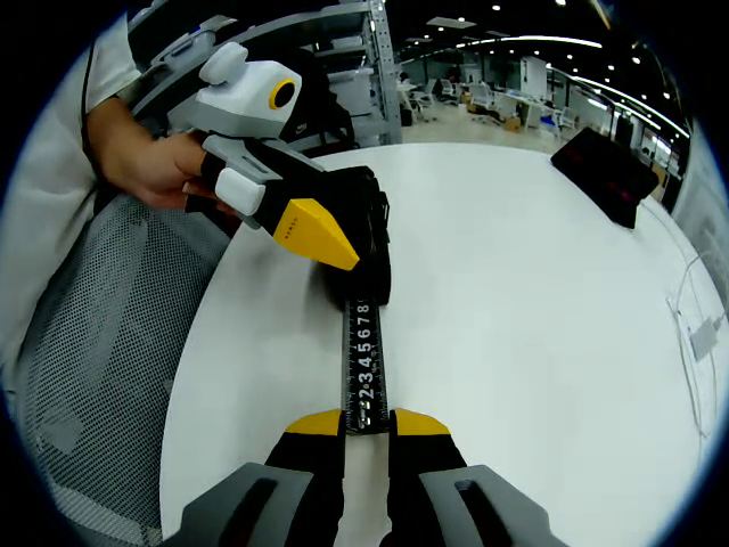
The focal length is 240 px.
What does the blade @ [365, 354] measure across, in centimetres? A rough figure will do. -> Roughly 2 cm.
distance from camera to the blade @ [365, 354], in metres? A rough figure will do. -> 0.13 m from the camera.
